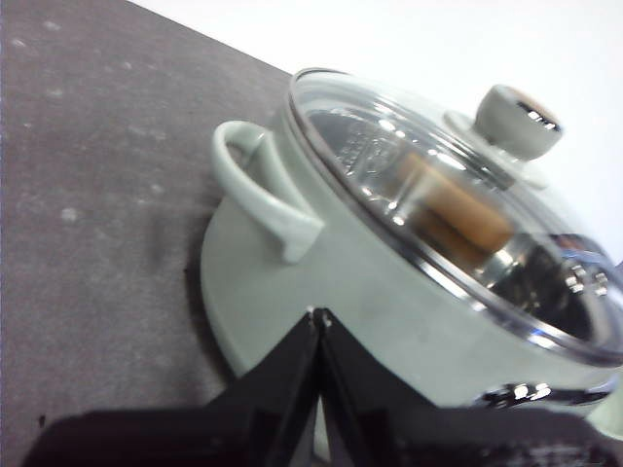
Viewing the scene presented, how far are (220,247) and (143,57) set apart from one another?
0.370 metres

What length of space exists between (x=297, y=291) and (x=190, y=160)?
24.9cm

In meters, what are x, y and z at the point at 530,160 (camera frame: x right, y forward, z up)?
(0.113, 0.238, 0.040)

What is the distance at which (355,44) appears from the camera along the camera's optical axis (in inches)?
29.75

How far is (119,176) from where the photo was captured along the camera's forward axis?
13.07 inches

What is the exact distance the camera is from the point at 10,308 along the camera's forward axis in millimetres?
217

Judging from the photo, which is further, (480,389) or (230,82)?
(230,82)

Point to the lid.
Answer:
[438, 195]

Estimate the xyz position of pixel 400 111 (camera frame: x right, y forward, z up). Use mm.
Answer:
(62, 338, 94)

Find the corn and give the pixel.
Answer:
(458, 209)

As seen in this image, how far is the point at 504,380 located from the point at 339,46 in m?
0.687

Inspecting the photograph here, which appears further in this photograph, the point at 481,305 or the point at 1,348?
the point at 1,348

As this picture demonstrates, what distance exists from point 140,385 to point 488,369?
0.164 metres

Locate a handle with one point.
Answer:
(258, 185)

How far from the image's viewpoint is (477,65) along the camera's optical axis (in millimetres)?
821

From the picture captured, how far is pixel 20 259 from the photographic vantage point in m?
0.240

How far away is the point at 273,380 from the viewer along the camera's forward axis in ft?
0.290

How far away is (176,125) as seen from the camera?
0.433 m

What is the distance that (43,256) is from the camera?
249 millimetres

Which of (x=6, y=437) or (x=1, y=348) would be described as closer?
(x=6, y=437)
